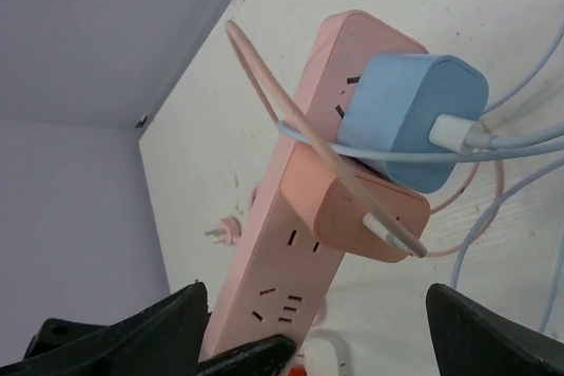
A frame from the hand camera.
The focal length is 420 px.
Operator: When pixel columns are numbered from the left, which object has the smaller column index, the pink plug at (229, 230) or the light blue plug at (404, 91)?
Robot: the pink plug
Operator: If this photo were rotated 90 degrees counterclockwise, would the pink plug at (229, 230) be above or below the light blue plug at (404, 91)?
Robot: below
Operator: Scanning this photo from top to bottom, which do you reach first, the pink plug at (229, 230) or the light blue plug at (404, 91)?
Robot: the light blue plug
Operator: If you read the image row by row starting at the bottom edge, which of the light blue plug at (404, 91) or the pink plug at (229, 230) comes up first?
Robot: the pink plug
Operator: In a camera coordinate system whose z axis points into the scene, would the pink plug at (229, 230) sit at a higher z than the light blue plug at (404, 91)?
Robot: yes
